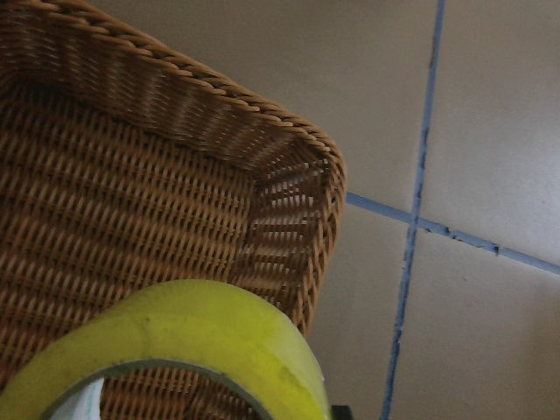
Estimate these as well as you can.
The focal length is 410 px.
I want to know how far the point at (346, 388) is from the camera. In cm, please.
Answer: 35.0
I want to know how far the point at (424, 387) is from the camera. In cm, please.
Answer: 38.9
I want to know how far the point at (10, 402) is from the camera. In cm, please.
Answer: 11.3
I want to know how far the point at (165, 80) is from the camera. In cm, please.
Answer: 24.2
I want to know how far the point at (111, 363) is from the camera. In cm, please.
Answer: 11.7
I want to know how far the point at (534, 308) is from the camera. In cm, please.
Answer: 47.1
